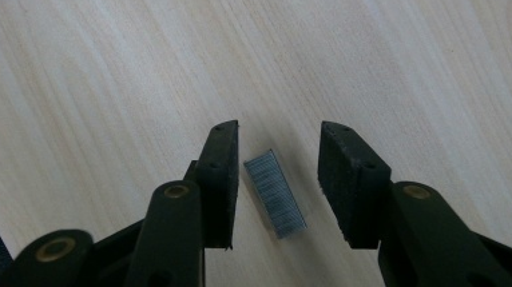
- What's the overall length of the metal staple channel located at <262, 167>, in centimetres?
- 3.3cm
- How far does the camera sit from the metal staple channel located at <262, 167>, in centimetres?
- 11.4cm
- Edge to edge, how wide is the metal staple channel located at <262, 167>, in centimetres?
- 1.2cm
